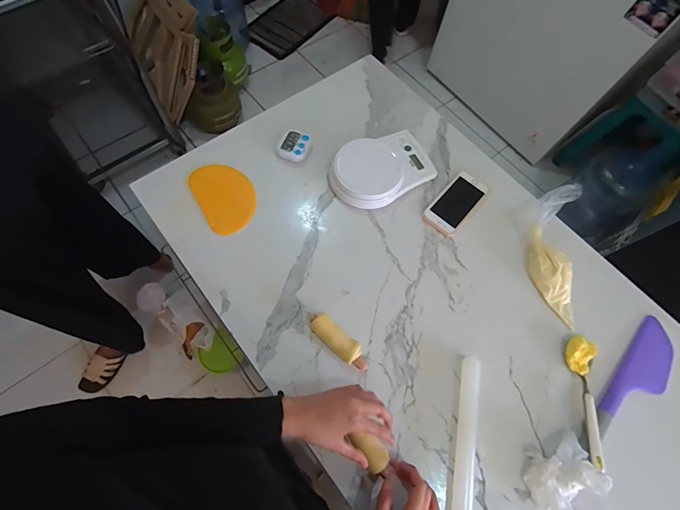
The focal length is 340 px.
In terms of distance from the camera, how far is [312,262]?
590 mm

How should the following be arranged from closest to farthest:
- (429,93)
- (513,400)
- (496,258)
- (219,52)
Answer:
(513,400) < (496,258) < (219,52) < (429,93)

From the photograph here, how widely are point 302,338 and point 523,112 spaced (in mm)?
1664

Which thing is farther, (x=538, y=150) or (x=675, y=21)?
(x=538, y=150)

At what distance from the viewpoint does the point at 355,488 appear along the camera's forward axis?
46.7cm

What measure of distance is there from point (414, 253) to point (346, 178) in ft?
0.60

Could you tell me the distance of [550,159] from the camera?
171.7 centimetres

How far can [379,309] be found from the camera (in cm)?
56.6

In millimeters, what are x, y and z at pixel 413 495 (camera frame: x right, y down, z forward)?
(91, 299, 420)

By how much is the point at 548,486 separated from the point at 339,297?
38.8 centimetres

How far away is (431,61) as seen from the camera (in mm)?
1881

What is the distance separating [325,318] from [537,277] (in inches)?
14.63

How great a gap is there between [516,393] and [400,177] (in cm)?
40.5

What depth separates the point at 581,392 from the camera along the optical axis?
51.8cm

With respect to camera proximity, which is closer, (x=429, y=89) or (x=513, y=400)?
(x=513, y=400)

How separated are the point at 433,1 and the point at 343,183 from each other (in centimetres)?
200.8

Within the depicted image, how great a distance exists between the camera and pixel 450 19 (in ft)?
5.41

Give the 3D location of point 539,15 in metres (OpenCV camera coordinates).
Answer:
(0.785, -0.941, 1.329)

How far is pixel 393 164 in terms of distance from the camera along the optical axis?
636mm

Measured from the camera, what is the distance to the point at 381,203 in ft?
2.04

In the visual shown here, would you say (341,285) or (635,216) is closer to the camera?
(341,285)

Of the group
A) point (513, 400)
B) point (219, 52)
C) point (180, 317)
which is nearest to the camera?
point (513, 400)

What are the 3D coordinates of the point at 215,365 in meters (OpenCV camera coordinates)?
(-0.414, 0.370, 1.127)
